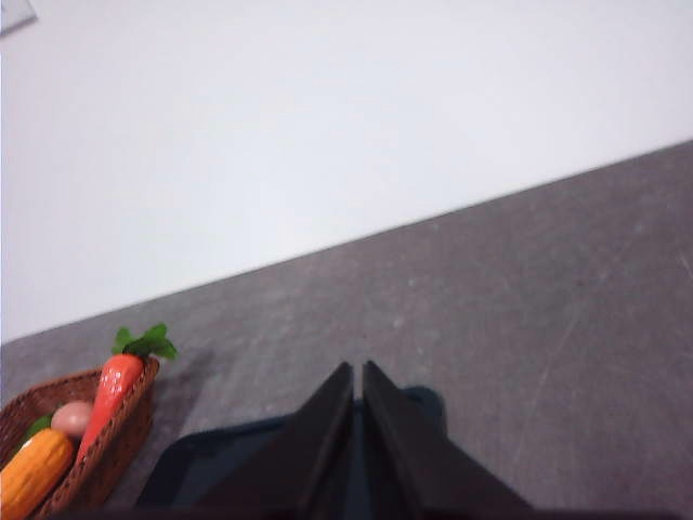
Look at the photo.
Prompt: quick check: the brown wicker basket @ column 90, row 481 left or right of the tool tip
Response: My answer: left.

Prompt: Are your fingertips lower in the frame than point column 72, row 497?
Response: No.

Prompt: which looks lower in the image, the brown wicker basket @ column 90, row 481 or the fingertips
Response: The brown wicker basket @ column 90, row 481 is lower in the image.

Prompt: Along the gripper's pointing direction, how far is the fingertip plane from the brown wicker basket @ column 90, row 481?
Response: About 211mm along the axis.

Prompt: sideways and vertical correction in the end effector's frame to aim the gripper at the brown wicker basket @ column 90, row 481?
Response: Shift 222mm left and 251mm down.

